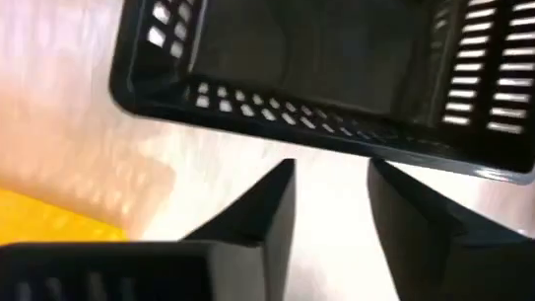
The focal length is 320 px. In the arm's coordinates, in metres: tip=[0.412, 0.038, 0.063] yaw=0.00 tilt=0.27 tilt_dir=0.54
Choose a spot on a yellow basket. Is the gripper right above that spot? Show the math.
Yellow basket: pixel (32, 221)
Going straight down, the gripper lands at: (299, 130)
Error right in the image ≈ -0.123 m
Error up in the image ≈ -0.030 m
Image right, in the arm's axes = (cos(yaw), sin(yaw)) = (cos(0.00), sin(0.00)) = (1.000, 0.000)
Image up, in the arm's axes = (-sin(yaw), cos(yaw)) = (0.000, 1.000)
Move = error right * image right + error up * image up = -0.123 * (1.000, 0.000) + (-0.030) * (0.000, 1.000) = (-0.123, -0.030) m
Goal = tip + move = (0.412, 0.038) + (-0.123, -0.030) = (0.289, 0.008) m
Length of the move = sqrt((-0.123)^2 + (-0.030)^2) = 0.127 m
Lined up (within 0.02 m)? 0.127 >= 0.02, so no
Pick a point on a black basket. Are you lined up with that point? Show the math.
Black basket: pixel (371, 50)
Going straight down, the gripper lands at: (299, 130)
Error right in the image ≈ 0.039 m
Error up in the image ≈ 0.043 m
Image right, in the arm's axes = (cos(yaw), sin(yaw)) = (cos(0.00), sin(0.00)) = (1.000, 0.000)
Image up, in the arm's axes = (-sin(yaw), cos(yaw)) = (0.000, 1.000)
Move = error right * image right + error up * image up = 0.039 * (1.000, 0.000) + 0.043 * (0.000, 1.000) = (0.039, 0.043) m
Goal = tip + move = (0.412, 0.038) + (0.039, 0.043) = (0.451, 0.081) m
Length of the move = sqrt(0.039^2 + 0.043^2) = 0.058 m
Lined up (within 0.02 m)? 0.058 >= 0.02, so no
